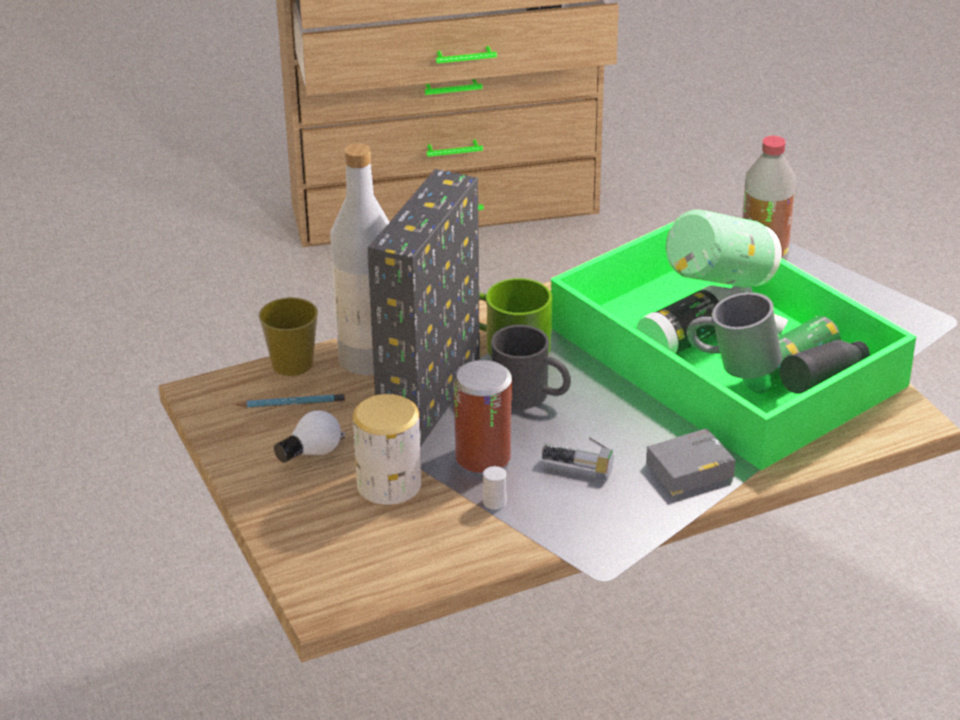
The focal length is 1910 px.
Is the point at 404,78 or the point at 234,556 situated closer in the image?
the point at 234,556

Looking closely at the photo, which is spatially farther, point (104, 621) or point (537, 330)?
point (104, 621)

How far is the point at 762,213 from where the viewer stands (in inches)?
99.77

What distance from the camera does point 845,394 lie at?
227.6 centimetres

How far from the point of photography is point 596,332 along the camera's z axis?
7.858ft

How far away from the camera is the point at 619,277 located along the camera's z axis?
2507 millimetres

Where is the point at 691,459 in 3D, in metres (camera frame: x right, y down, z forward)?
(0.244, 0.115, 2.208)

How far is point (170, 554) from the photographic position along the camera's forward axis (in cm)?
308.4

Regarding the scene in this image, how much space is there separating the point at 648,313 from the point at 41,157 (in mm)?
2046

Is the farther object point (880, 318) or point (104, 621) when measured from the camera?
point (104, 621)

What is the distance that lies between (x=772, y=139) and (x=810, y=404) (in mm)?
438

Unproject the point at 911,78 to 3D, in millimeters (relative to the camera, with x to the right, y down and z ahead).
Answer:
(991, -647, 4391)

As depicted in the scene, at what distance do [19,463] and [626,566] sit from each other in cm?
151.3

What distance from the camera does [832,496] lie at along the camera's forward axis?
125.45 inches

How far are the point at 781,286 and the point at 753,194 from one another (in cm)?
13.8

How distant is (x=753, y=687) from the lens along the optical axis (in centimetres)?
283.2

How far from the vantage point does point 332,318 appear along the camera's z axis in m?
3.624

